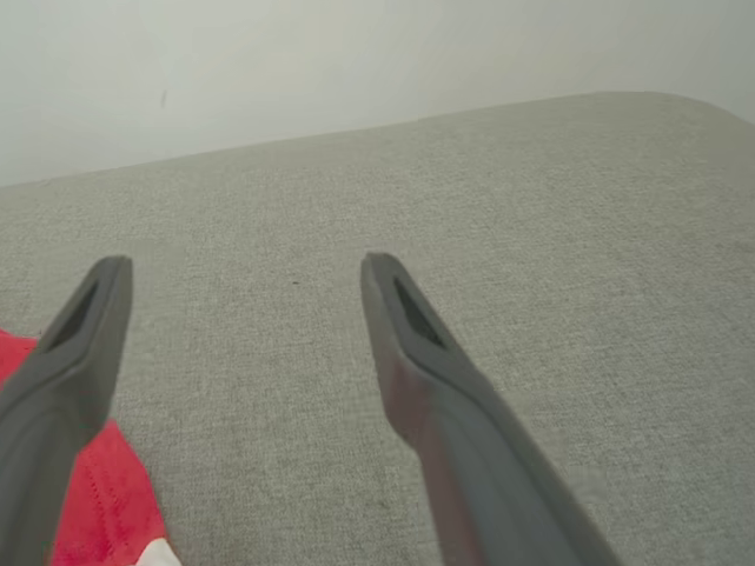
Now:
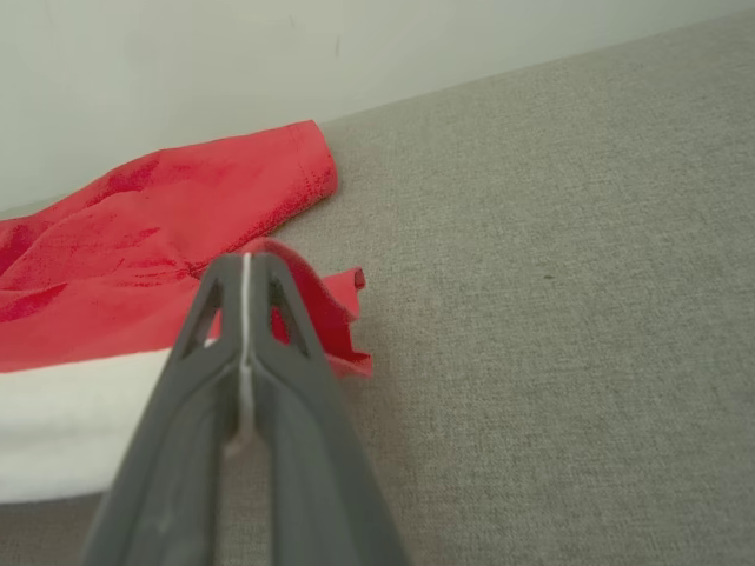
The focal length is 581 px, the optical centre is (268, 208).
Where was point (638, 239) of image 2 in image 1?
[360, 258]
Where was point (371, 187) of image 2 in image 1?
[174, 216]
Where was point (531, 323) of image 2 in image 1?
[279, 314]
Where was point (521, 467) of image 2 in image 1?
[257, 410]
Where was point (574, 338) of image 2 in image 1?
[306, 323]
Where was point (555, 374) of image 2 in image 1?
[290, 348]
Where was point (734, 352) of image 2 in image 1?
hidden
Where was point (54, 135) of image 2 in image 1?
out of view
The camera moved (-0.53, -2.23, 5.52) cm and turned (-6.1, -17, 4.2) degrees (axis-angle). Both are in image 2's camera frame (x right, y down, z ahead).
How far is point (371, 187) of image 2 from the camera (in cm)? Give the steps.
Match in image 1: (174, 216)
Lens distortion: small
Corrected for the turn = (174, 216) rotated by (6.1, 17, -4.2) degrees = (346, 154)
Parallax in y = 154 - 187 = -33 px
Pixels from centre = 154 - 208 = -54 px
Depth = (focal length · move down - pixels from centre · move ahead) / parallax = (581 · (-2.23) - (-54) · 5.52) / (-33) = (-1295.63 - (-298.08)) / (-33) = -997.55 / (-33) = 30.2 cm
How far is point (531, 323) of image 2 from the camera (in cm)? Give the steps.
Match in image 1: (279, 314)
Lens distortion: small
Corrected for the turn = (279, 314) rotated by (6.1, 17, -4.2) degrees = (462, 247)
Parallax in y = 247 - 323 = -76 px
Pixels from centre = 247 - 208 = 39 px
Depth = (focal length · move down - pixels from centre · move ahead) / parallax = (581 · (-2.23) - 39 · 5.52) / (-76) = (-1295.63 - 215.28) / (-76) = -1510.91 / (-76) = 19.9 cm
